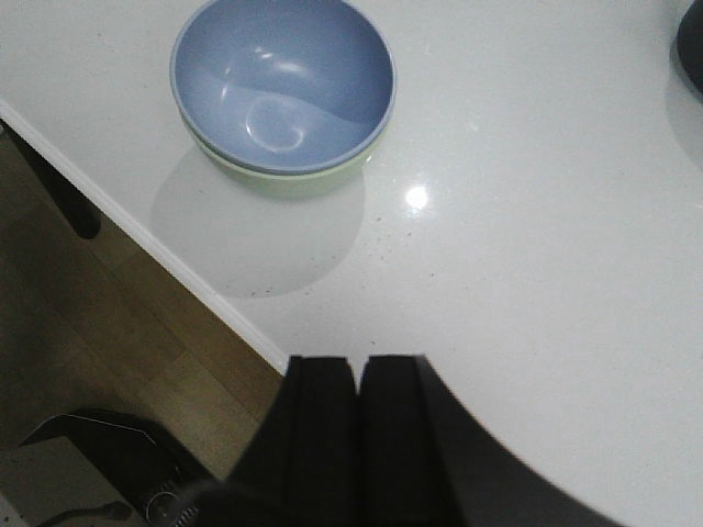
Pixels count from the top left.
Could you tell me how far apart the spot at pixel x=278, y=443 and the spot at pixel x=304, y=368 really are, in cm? approximately 2.3 centimetres
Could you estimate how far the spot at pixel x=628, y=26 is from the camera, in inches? approximately 18.7 inches
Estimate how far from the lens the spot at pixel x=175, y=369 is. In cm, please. approximately 109.3 centimetres
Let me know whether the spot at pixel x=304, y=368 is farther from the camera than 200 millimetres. no
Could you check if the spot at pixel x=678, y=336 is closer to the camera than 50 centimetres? yes
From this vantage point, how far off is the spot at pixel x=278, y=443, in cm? approximately 8.5 centimetres
